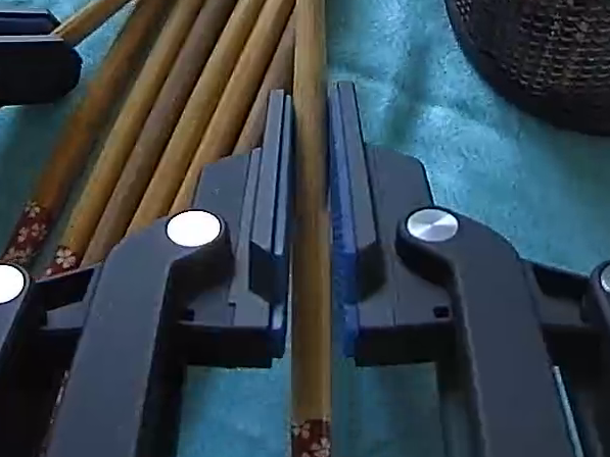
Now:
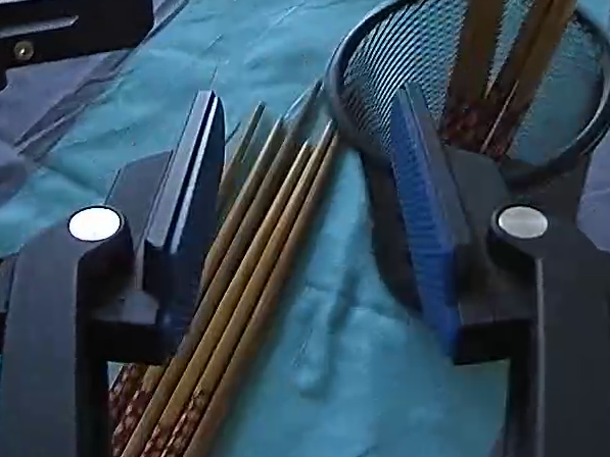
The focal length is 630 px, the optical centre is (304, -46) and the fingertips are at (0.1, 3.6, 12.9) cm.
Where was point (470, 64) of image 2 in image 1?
out of view
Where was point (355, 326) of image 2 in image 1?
[428, 142]
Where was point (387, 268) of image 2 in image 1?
[474, 38]
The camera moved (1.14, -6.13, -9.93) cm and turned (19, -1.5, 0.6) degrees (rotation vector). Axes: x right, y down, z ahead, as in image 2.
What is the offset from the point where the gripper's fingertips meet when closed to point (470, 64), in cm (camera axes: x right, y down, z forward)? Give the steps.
Match in image 1: out of view, so can't triangulate
Depth by eye ≈ 20.3 cm
Right of the camera ≈ 5.6 cm
Down from the camera ≈ 3.7 cm
Offset = (right, down, depth) - fingertips = (5.6, 3.7, 20.3) - (0.1, 3.6, 12.9) = (5.5, 0.1, 7.4) cm
Between the fingers? no
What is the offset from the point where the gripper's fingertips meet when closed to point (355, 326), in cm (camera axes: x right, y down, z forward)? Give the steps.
Match in image 1: (428, 142)
Lens distortion: large, but it has little effect on this depth
Corrected for the turn = (428, 142) rotated by (-19, 1.5, -0.6) degrees = (473, 406)
Shift in x = 473 - 355 = 118 px
Pixels from centre = 473 - 304 = 169 px
Depth = (focal length · move right - pixels from centre · move ahead) / shift = (630 · 1.14 - 169 · (-9.93)) / 118 = (718.2 - (-1678.17)) / 118 = 2396.37 / 118 = 20.3 cm
Right of the camera ≈ 1.9 cm
Down from the camera ≈ 13.8 cm
Offset = (right, down, depth) - fingertips = (1.9, 13.8, 20.3) - (0.1, 3.6, 12.9) = (1.8, 10.2, 7.4) cm
Between the fingers? no
